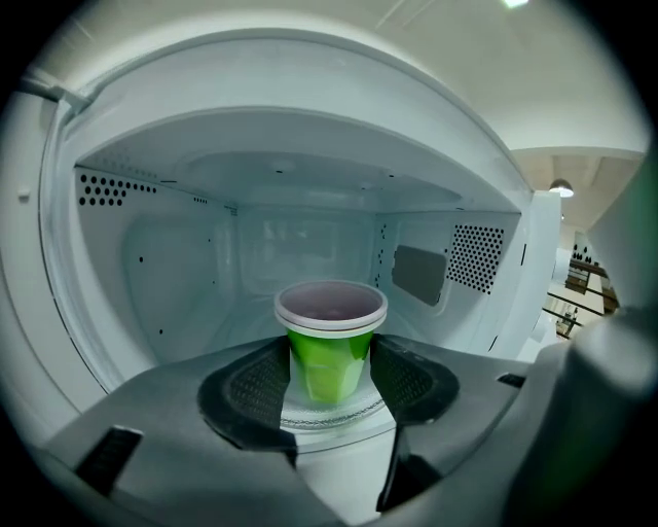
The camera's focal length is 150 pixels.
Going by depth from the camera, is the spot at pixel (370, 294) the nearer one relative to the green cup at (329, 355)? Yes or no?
no
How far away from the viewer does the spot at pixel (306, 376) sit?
9.0 centimetres
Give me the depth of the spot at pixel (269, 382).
6.9 centimetres
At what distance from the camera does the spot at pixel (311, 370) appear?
8.6 centimetres
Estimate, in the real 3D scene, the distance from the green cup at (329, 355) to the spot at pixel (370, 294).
4.7 centimetres
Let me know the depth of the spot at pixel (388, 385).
7.0 centimetres
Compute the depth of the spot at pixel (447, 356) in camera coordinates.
5.4 centimetres
